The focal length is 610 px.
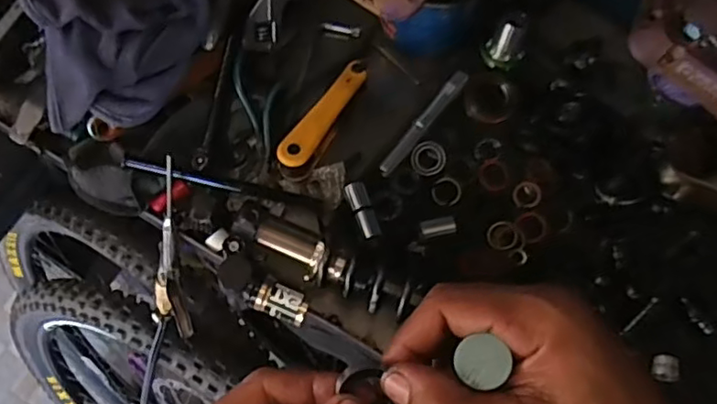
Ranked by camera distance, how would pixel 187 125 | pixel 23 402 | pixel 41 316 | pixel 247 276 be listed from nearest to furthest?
1. pixel 247 276
2. pixel 187 125
3. pixel 41 316
4. pixel 23 402

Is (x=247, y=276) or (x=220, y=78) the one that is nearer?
(x=247, y=276)

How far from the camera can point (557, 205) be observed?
0.595m

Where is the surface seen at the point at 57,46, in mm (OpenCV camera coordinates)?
(-256, -131, 509)

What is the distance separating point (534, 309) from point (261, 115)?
1.268 ft

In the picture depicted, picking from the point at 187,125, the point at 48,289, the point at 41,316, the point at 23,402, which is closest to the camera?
the point at 187,125

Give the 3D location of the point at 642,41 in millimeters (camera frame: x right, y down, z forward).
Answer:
(145, -81, 336)

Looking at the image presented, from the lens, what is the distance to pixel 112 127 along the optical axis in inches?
21.13

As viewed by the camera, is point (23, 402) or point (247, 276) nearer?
point (247, 276)

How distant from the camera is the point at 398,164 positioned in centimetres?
59.6

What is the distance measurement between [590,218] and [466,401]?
0.390 meters

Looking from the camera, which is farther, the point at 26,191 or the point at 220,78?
the point at 26,191

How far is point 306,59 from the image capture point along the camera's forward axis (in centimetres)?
63.8

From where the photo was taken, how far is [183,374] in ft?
2.332

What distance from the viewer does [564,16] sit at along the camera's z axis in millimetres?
653

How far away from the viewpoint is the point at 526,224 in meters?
0.583

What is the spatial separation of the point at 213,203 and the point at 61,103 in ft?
0.522

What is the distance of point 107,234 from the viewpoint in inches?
30.46

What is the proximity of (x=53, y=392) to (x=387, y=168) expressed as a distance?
2.894 feet

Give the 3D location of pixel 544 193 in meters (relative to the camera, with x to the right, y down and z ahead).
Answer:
(0.174, -0.006, 0.598)

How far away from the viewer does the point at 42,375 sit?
1052 millimetres

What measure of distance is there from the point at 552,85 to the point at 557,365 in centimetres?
43.1

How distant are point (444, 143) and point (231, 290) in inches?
10.18
